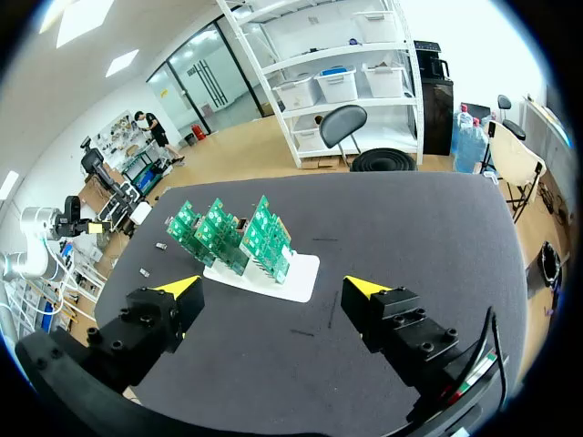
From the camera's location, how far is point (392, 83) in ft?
2.935

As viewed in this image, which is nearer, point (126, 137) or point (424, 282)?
point (424, 282)

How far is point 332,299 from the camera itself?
246 mm

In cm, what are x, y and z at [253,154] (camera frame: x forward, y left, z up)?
(241.2, 33.9, 76.1)

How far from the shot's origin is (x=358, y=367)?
0.543 ft

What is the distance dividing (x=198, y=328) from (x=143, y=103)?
505.2 centimetres

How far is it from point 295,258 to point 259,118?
11.767 ft

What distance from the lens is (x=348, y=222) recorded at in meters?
0.325

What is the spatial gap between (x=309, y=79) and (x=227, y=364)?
152.8 centimetres

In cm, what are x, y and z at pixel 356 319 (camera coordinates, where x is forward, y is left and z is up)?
(8.8, -4.2, -5.9)

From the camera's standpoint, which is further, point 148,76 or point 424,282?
point 148,76

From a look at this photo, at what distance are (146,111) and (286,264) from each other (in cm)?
502.2

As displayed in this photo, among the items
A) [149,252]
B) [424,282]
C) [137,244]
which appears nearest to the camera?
[424,282]

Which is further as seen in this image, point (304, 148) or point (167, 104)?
point (167, 104)

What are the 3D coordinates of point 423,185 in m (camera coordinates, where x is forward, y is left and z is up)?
(0.302, -0.285, 0.055)

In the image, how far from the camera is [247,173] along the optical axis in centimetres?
212.6

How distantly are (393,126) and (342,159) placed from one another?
0.639 metres

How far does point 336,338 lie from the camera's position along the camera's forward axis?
0.206 metres

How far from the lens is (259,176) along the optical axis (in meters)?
1.980

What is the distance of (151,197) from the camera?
10.143 ft

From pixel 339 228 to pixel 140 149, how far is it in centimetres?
460.0

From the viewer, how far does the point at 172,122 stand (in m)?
3.971

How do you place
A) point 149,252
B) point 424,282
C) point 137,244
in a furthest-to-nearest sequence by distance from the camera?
point 137,244 > point 149,252 > point 424,282
